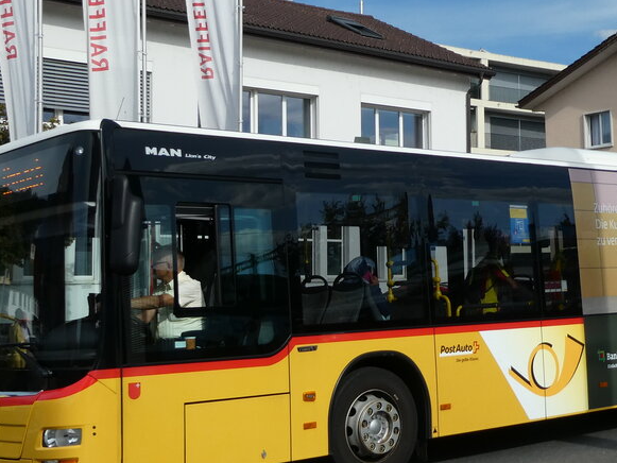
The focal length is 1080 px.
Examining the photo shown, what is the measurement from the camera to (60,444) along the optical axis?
24.4ft

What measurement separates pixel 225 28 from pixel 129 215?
1048 centimetres

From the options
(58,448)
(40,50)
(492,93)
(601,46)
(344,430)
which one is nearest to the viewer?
(58,448)

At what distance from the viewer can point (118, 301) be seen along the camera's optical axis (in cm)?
757

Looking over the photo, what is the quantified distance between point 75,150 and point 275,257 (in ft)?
5.75

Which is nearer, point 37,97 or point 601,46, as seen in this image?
point 37,97

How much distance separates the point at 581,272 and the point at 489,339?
65.3 inches

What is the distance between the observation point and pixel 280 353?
8392 mm

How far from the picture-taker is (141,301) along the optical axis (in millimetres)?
7684

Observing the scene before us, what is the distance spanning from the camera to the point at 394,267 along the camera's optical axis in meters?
9.28

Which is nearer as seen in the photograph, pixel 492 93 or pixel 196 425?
pixel 196 425

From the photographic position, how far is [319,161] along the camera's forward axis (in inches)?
354

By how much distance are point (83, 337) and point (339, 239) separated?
2375 millimetres

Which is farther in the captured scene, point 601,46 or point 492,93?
point 492,93

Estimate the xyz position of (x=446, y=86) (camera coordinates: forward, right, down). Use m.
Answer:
(28.37, 3.66, -3.85)

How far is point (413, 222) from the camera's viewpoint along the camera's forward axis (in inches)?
374

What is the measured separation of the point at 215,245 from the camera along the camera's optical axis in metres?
8.13

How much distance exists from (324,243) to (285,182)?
1.97 feet

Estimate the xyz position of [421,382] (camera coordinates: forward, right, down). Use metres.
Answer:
(9.35, 0.98, 1.31)

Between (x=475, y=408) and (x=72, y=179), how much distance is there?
4.23 m

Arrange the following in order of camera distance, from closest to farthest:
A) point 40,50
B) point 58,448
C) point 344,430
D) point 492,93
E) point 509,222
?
point 58,448 → point 344,430 → point 509,222 → point 40,50 → point 492,93

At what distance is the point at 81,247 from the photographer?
7612 millimetres

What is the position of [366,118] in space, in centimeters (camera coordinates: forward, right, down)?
(2702, 147, -285)
